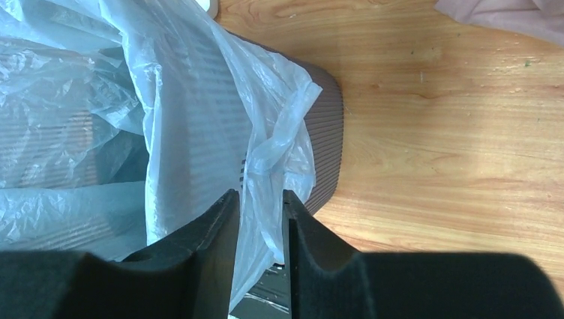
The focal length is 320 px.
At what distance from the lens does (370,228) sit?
0.411 meters

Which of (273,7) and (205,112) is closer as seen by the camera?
(205,112)

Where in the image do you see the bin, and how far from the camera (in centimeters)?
[327, 148], 35.8 centimeters

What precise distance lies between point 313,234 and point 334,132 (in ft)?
0.957

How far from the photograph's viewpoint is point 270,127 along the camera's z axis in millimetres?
185

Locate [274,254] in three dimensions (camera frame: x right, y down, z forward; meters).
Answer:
(-0.005, 0.062, 0.211)

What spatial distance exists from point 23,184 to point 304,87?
0.896 feet

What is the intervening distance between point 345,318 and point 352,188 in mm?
379

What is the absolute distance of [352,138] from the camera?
1.325 ft

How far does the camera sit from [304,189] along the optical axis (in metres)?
0.197

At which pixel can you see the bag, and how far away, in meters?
(276, 148), 0.183 meters

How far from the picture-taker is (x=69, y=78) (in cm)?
30.1

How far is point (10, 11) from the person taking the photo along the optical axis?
19.7cm

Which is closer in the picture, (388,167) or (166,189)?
(166,189)

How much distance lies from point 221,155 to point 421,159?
272 mm

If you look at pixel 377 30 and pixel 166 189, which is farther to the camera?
pixel 377 30

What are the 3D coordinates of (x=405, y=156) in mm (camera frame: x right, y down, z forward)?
(142, -3, 376)

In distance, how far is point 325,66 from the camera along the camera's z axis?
40.6 cm

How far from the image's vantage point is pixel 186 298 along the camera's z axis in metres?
0.065
